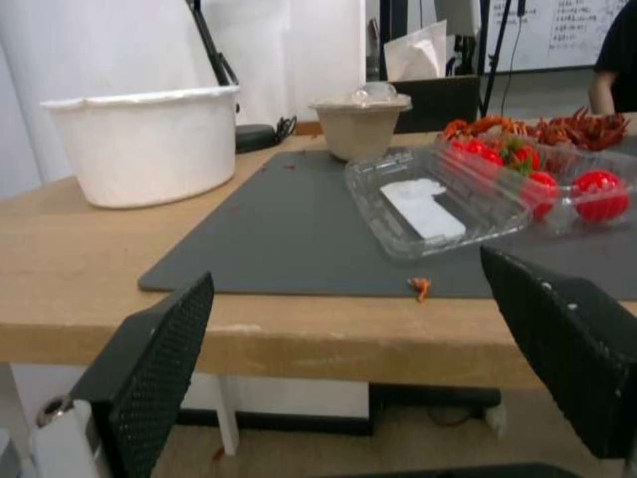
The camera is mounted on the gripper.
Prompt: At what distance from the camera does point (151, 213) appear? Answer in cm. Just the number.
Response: 35.9

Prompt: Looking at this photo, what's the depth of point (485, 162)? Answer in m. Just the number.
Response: 0.291

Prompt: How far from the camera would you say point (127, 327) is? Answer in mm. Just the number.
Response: 87

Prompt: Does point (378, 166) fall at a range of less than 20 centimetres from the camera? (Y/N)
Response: N

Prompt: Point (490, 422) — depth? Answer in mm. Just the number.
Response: 1068

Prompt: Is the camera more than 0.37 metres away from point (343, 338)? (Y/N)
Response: N

